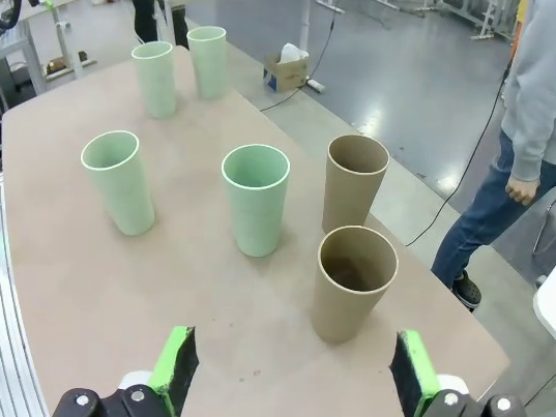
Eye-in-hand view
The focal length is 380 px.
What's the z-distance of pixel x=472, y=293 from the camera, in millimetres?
About 1330 mm.
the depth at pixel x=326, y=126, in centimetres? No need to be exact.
About 223 cm.
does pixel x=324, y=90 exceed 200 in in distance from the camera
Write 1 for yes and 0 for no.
0
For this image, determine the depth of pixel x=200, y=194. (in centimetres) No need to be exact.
About 67 cm.
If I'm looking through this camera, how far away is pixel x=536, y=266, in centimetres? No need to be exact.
About 145 cm.
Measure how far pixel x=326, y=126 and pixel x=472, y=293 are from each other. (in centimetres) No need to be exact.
About 131 cm.
